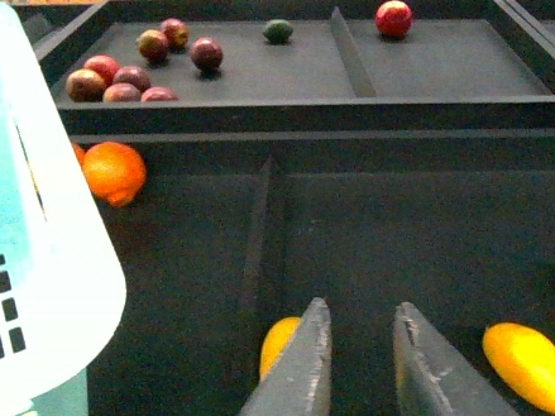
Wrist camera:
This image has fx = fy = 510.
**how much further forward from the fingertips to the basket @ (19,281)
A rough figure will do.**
Approximately 24 cm.

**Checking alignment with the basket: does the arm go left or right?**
Left.

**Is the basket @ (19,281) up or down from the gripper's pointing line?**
Down.

